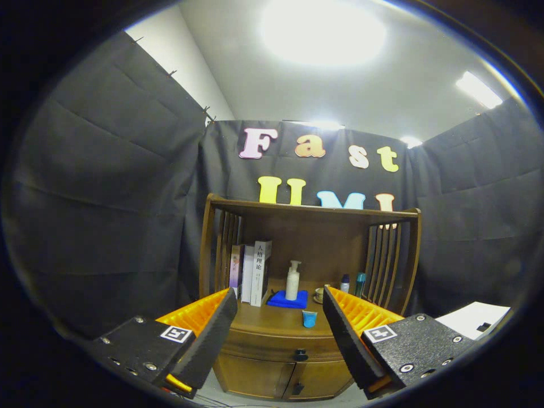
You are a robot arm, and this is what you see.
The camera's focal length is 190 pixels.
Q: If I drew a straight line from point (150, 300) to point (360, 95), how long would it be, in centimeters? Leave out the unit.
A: 306.4
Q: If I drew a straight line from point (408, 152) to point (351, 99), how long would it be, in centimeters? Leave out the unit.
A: 123.2
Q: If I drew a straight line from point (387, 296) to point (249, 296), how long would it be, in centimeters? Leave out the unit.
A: 46.3
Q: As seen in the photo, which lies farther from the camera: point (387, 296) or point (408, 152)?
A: point (408, 152)
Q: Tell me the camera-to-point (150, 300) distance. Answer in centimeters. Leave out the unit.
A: 72.5
